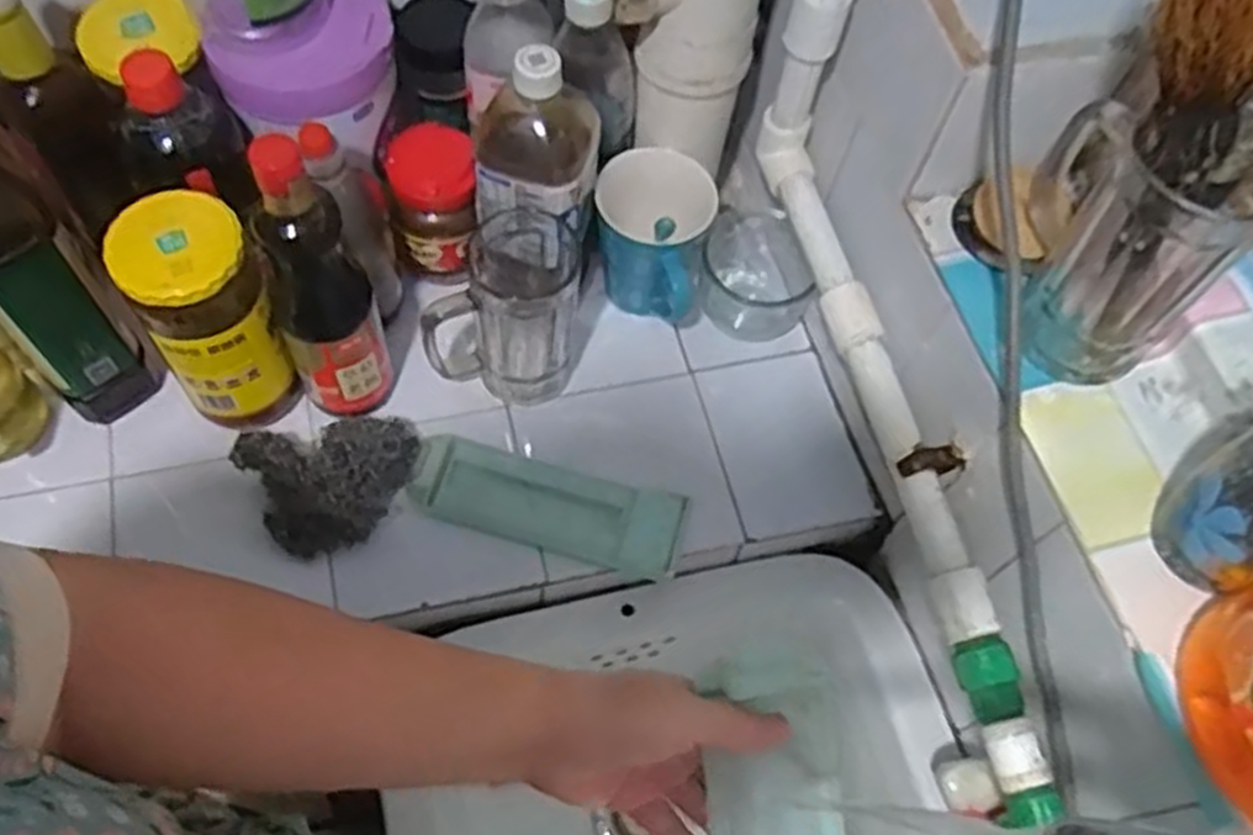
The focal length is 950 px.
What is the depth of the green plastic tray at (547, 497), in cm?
69.6
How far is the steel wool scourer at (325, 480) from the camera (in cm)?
68.2
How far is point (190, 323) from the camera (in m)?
0.62
